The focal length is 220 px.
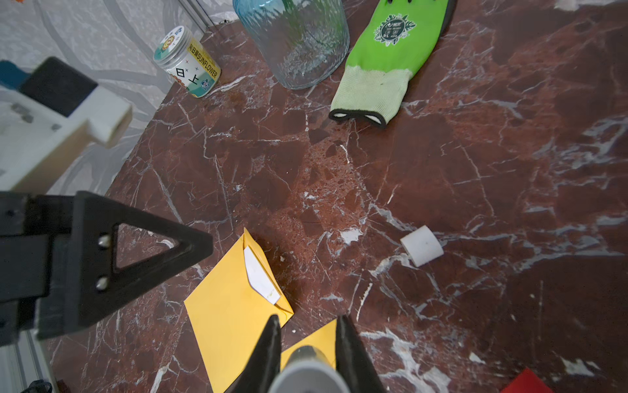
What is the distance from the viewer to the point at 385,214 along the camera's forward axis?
21.2 centimetres

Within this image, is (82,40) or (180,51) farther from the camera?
(82,40)

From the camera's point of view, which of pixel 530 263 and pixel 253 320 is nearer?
pixel 530 263

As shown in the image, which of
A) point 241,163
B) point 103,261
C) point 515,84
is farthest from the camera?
point 241,163

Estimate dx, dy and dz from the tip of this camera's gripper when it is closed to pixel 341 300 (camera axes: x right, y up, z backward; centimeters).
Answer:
(3.1, -3.5, -10.5)

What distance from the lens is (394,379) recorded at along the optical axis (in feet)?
0.54

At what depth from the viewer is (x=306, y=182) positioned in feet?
0.87

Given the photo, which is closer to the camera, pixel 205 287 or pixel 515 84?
pixel 515 84

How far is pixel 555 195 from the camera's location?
0.16 m

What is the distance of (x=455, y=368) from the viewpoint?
6.01 inches

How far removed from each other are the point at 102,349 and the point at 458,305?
441 millimetres

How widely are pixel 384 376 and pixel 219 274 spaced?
194mm

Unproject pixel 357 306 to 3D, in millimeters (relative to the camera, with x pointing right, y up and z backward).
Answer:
(45, -88, -192)

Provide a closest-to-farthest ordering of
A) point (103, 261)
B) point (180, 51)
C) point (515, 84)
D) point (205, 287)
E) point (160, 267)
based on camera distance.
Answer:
point (103, 261)
point (160, 267)
point (515, 84)
point (205, 287)
point (180, 51)

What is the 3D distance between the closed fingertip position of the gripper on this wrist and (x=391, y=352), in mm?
117

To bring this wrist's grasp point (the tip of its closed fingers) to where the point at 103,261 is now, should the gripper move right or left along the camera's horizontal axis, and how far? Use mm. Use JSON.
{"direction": "left", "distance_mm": 111}

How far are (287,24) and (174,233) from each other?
0.814 feet

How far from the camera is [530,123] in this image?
0.616 feet

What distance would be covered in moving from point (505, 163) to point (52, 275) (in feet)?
1.01

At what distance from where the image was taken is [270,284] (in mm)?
231

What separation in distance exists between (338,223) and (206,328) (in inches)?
7.24

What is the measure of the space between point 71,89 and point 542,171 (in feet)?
1.09

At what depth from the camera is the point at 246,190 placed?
30.2 centimetres

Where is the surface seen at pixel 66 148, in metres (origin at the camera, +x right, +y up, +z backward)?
(-0.143, 0.027, -0.132)

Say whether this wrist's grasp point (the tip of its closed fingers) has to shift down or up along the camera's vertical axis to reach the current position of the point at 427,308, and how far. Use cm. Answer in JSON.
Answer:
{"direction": "down", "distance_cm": 3.0}

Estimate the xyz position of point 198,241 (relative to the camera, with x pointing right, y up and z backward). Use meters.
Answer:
(-0.079, -0.029, -0.161)

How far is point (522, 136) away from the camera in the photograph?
0.19 m
